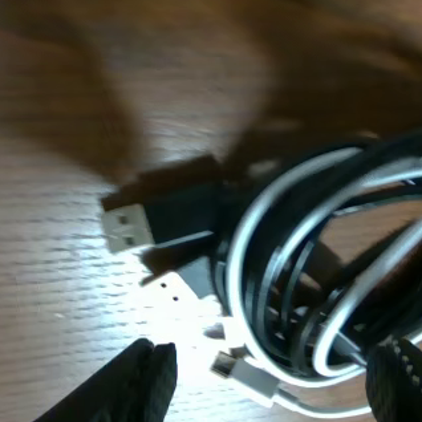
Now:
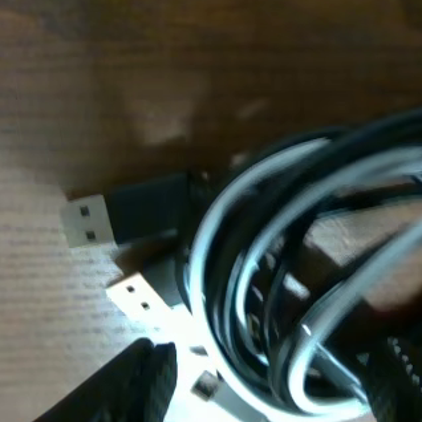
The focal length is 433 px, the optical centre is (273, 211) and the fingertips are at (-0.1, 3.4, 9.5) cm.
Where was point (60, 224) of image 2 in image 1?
[97, 231]
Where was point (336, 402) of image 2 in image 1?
[343, 368]
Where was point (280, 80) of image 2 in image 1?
[289, 101]
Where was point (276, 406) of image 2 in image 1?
[294, 376]
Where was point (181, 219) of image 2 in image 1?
[211, 223]
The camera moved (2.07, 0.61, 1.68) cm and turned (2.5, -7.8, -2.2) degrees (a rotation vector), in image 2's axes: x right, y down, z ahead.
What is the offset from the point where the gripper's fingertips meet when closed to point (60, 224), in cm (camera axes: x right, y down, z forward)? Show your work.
Same point in image 1: (97, 231)
Lens distortion: small
Without the rotation = (97, 231) rotated by (-2.5, 7.8, 2.2) degrees = (161, 243)
Parallax in x = 161 − 60 = 101 px
Pixels from centre = 161 − 273 = -112 px
Depth = (focal length × move right − pixels from centre × move ahead) ÷ parallax = (433 × 2.07 − (-112) × 1.68) ÷ 101 = (896.31 − (-188.16)) ÷ 101 = 1084.47 ÷ 101 = 10.7 cm
Right of the camera = (x − centre x) × depth ÷ focal length = (60 − 273) × 10.7 ÷ 433 = -5.3 cm
Down from the camera = (y − centre y) × depth ÷ focal length = (224 − 211) × 10.7 ÷ 433 = 0.3 cm
Offset = (right, down, depth) − fingertips = (-5.3, 0.3, 10.7) − (-0.1, 3.4, 9.5) = (-5.2, -3.1, 1.2) cm
If I closed now, would that point be between the fingertips? no
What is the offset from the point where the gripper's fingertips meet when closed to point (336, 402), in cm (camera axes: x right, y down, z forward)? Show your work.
Same point in image 1: (343, 368)
Lens distortion: small
Without the rotation = (343, 368) rotated by (-2.5, 7.8, 2.2) degrees = (400, 399)
Parallax in x = 400 − 336 = 64 px
Pixels from centre = 400 − 273 = 127 px
Depth = (focal length × move right − pixels from centre × move ahead) ÷ parallax = (433 × 2.07 − 127 × 1.68) ÷ 64 = (896.31 − 213.36) ÷ 64 = 682.95 ÷ 64 = 10.7 cm
Right of the camera = (x − centre x) × depth ÷ focal length = (336 − 273) × 10.7 ÷ 433 = 1.6 cm
Down from the camera = (y − centre y) × depth ÷ focal length = (402 − 211) × 10.7 ÷ 433 = 4.7 cm
Offset = (right, down, depth) − fingertips = (1.6, 4.7, 10.7) − (-0.1, 3.4, 9.5) = (1.7, 1.3, 1.2) cm
If I closed now, would that point be between the fingertips? maybe
